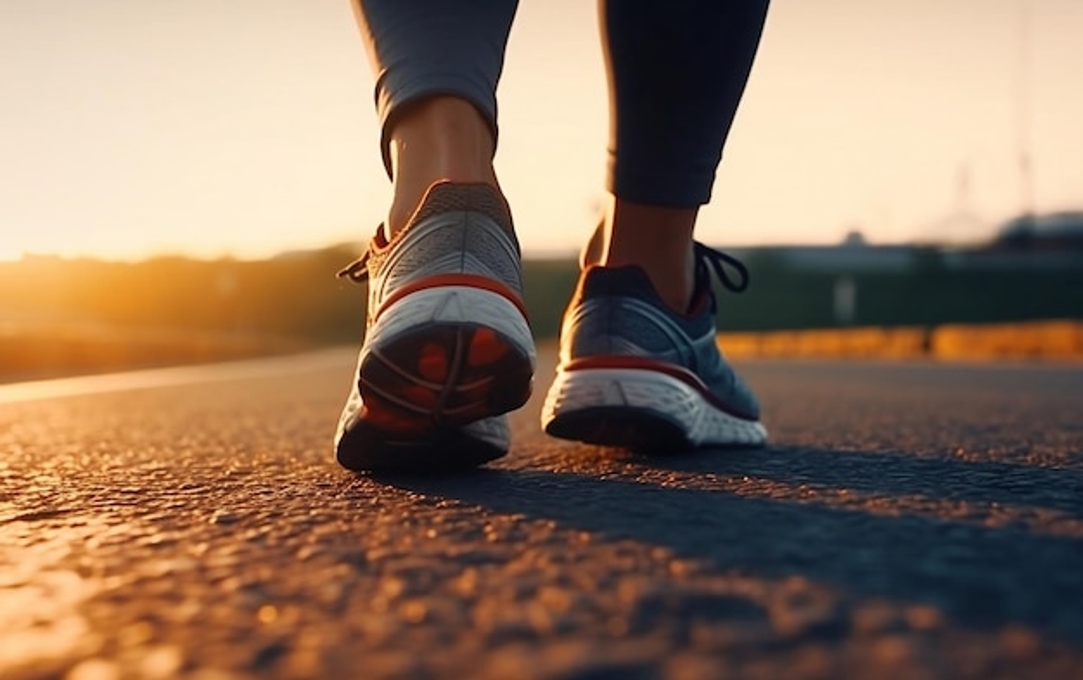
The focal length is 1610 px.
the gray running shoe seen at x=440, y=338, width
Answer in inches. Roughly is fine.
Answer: 3 in.
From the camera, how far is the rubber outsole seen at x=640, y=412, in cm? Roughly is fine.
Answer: 90 cm.
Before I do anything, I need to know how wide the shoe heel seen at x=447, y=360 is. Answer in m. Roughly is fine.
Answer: 0.09 m.
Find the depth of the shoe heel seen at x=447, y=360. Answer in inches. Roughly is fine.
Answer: 31 in.
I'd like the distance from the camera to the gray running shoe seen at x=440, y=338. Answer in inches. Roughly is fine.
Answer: 31 in.
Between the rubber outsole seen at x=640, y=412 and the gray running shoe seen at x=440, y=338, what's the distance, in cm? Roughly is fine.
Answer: 16 cm.
